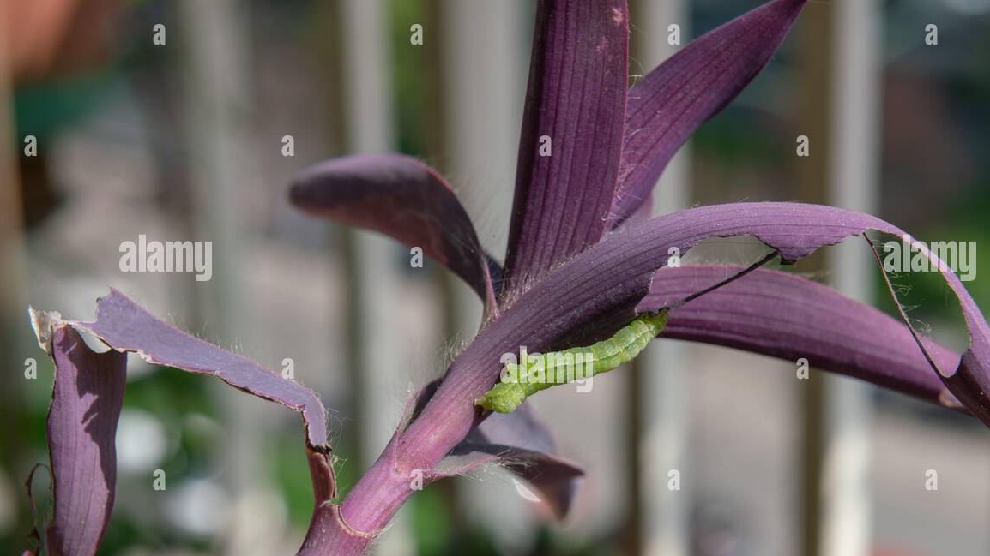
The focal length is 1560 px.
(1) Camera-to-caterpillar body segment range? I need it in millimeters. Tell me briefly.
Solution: Its depth is about 243 millimeters.
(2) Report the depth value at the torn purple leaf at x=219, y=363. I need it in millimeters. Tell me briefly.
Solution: That's 241 millimeters.
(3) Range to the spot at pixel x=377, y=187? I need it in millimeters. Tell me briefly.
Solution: 275 millimeters, roughly.
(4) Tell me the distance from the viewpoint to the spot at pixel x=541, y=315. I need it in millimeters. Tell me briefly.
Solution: The spot at pixel x=541, y=315 sits about 242 millimeters away.
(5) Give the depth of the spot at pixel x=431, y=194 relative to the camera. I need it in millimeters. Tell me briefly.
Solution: Estimated at 264 millimeters.
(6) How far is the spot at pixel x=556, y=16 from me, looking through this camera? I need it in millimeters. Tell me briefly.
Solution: Estimated at 244 millimeters.
